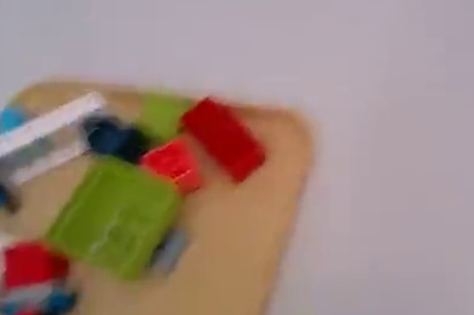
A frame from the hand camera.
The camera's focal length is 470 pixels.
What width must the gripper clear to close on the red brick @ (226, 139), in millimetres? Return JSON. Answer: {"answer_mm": 32}
